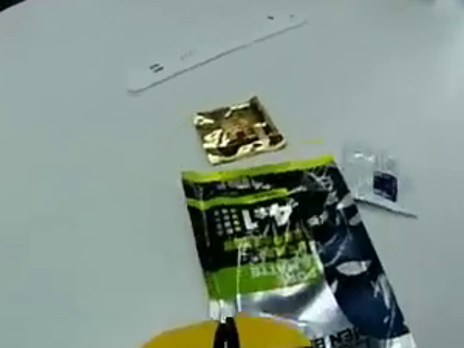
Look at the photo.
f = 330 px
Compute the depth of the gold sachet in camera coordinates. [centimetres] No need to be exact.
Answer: 27 centimetres
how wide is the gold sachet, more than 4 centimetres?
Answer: Yep
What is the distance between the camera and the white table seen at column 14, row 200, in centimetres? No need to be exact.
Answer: 23 centimetres
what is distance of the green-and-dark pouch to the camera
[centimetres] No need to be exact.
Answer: 19 centimetres
